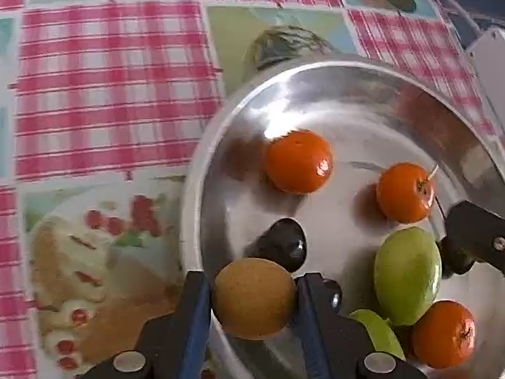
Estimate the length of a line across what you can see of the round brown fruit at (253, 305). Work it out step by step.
True size ≈ 2.5 cm
Endpoints: (253, 257), (253, 339)
Size in pixels = 339 − 257 = 82 px
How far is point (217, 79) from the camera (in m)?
0.254
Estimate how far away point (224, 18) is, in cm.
27.5
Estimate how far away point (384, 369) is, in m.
0.071
